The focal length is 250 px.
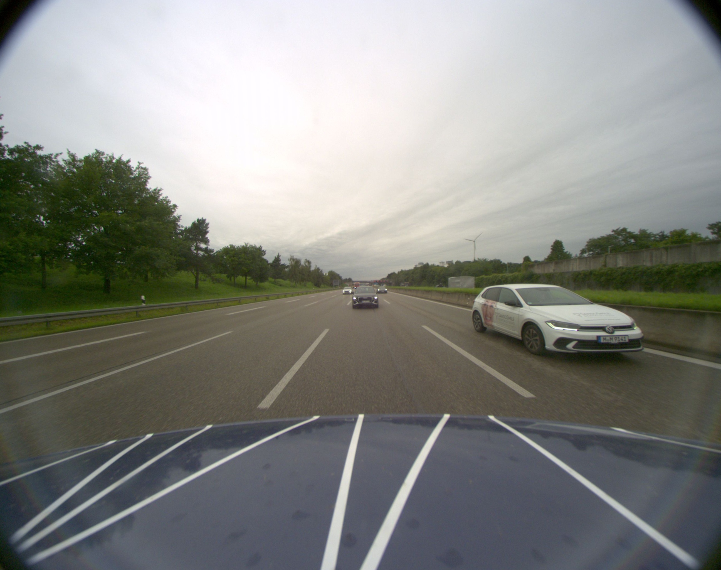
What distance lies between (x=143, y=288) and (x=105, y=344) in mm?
27341

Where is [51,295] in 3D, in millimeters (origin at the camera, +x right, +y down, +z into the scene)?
(-24507, 593, 19989)

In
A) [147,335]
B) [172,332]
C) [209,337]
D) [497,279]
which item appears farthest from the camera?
[497,279]

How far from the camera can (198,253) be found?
35336mm

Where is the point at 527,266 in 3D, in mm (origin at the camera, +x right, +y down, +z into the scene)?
(36363, -4759, 55562)

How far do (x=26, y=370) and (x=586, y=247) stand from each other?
260 feet

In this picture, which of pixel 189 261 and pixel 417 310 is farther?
pixel 189 261

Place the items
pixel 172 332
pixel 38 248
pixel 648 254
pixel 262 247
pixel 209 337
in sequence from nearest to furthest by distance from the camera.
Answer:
pixel 209 337 < pixel 172 332 < pixel 38 248 < pixel 648 254 < pixel 262 247

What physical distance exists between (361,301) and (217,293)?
1266 inches

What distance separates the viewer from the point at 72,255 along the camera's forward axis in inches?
808

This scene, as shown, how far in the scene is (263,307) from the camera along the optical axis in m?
21.9

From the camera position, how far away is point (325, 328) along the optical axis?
9.89m

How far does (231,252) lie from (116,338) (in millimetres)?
44383

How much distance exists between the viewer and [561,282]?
45324 millimetres

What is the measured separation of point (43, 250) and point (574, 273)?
206 ft

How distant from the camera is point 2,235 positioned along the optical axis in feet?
45.6

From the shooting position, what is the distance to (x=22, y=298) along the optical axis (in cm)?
1809

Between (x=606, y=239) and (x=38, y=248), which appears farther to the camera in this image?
(x=606, y=239)

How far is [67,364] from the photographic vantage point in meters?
6.13

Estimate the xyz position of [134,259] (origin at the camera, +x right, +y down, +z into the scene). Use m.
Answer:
(-20.36, -2.52, 22.66)

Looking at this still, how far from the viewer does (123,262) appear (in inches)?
892

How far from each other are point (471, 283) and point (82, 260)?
41570 mm

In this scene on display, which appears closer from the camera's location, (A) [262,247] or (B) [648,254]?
(B) [648,254]
